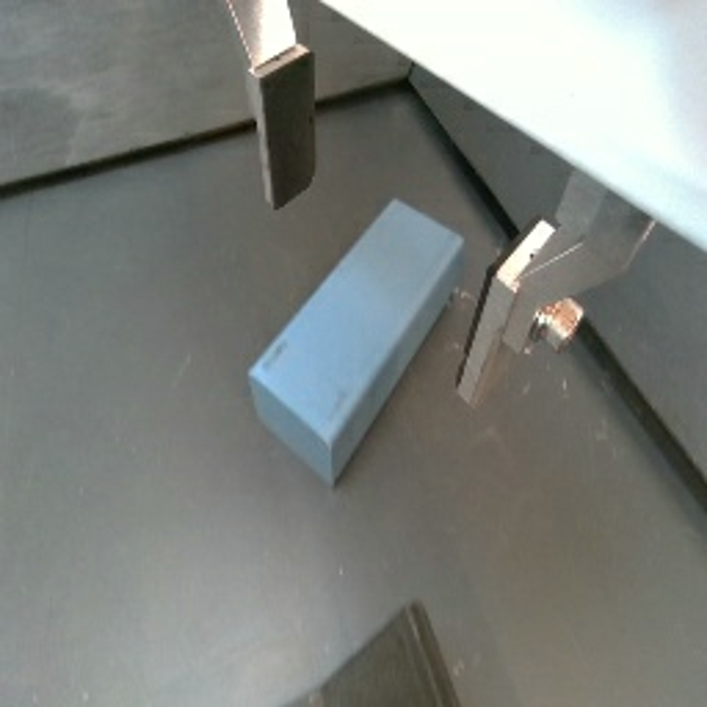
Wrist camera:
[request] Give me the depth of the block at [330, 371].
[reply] 6.4in.
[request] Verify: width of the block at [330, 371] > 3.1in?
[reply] No.
